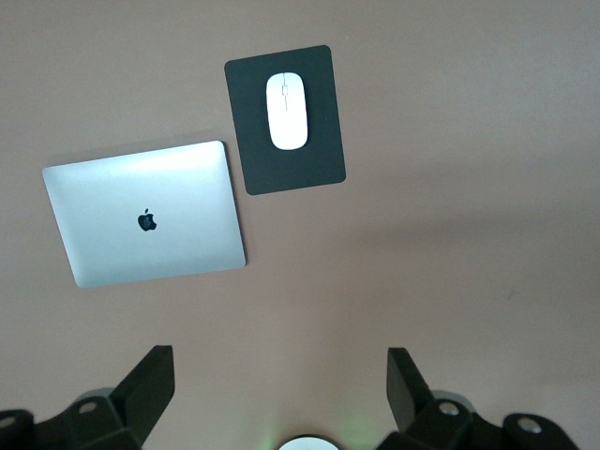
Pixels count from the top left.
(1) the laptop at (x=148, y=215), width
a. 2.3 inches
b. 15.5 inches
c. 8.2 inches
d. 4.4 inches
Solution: c
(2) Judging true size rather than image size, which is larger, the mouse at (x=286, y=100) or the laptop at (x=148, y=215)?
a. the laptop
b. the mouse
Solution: a
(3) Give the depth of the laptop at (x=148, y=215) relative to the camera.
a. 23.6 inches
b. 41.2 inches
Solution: a
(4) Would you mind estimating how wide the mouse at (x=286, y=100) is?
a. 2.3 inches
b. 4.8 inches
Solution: a
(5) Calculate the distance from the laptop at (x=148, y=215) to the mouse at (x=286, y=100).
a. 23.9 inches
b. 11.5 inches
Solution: b
